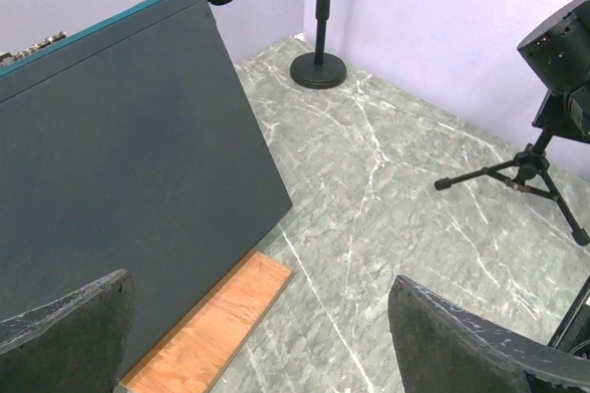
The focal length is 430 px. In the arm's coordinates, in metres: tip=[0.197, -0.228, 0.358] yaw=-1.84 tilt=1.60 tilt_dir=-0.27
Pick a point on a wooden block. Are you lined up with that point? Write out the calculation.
Wooden block: at (172, 378)
Going straight down, the gripper lands: below the image
Error right in the image ≈ -0.103 m
Error up in the image ≈ 0.097 m
Image right, in the arm's axes = (cos(yaw), sin(yaw)) = (cos(-1.84), sin(-1.84)) = (-0.266, -0.964)
Image up, in the arm's axes = (-sin(yaw), cos(yaw)) = (0.964, -0.266)
Move = error right × image right + error up × image up = -0.103 × (-0.266, -0.964) + 0.097 × (0.964, -0.266) = (0.121, 0.073) m
Target = tip + move = (0.197, -0.228) + (0.121, 0.073) = (0.318, -0.155) m
Distance to move = √(0.121² + 0.073²) = 0.141 m
Lined up (within 0.02 m)? 0.141 ≥ 0.02, so no
